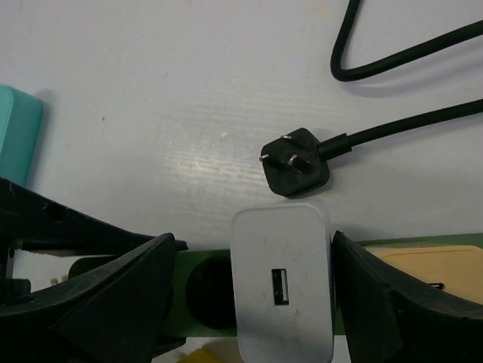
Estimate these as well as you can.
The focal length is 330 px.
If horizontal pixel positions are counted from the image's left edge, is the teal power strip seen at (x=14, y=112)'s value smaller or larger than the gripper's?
Smaller.
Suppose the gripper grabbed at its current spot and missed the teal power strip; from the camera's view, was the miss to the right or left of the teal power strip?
Right.
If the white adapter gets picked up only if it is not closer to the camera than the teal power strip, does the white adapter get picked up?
No.
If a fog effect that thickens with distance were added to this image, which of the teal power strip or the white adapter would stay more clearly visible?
The white adapter.
